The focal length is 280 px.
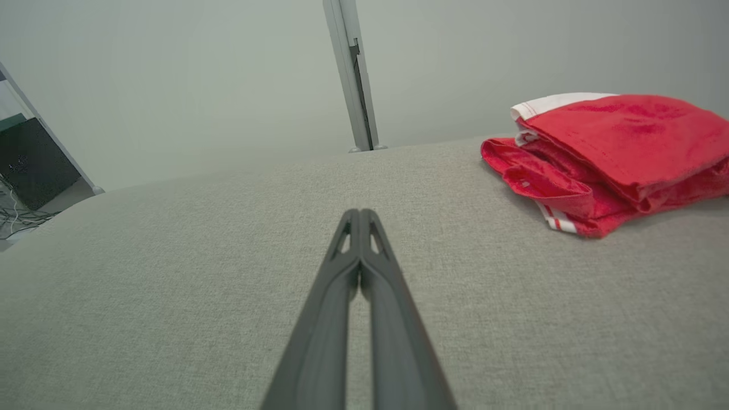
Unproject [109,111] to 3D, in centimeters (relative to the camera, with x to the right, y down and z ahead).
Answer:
(-75.6, -26.9, 80.8)

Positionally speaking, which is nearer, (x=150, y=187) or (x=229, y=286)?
(x=229, y=286)

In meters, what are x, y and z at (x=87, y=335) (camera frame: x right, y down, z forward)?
(-0.254, 0.124, 0.246)

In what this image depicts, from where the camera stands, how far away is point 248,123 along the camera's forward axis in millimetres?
770

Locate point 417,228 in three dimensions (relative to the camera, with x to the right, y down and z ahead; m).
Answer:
(0.054, 0.026, 0.270)

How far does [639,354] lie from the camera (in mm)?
157

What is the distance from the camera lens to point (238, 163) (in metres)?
0.853

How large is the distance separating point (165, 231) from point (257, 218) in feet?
0.428

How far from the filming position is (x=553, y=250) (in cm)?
22.3

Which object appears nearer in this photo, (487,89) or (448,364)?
(448,364)

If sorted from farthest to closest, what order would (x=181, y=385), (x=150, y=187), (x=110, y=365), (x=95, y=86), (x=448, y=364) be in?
(x=95, y=86) > (x=150, y=187) > (x=110, y=365) > (x=181, y=385) > (x=448, y=364)

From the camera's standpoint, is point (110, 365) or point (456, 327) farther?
point (110, 365)

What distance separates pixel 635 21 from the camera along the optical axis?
0.522m

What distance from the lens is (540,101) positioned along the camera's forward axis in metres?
0.297

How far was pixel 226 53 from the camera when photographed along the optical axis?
26.33 inches

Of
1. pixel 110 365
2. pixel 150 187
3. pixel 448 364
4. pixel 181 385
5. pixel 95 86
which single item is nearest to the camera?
pixel 448 364

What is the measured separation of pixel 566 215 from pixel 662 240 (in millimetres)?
72

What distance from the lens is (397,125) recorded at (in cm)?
72.6

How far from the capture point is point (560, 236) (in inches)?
9.19

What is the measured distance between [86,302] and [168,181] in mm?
302

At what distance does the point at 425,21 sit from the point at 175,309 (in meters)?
0.655

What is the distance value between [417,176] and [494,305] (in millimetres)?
187

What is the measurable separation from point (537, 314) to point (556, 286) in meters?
0.030
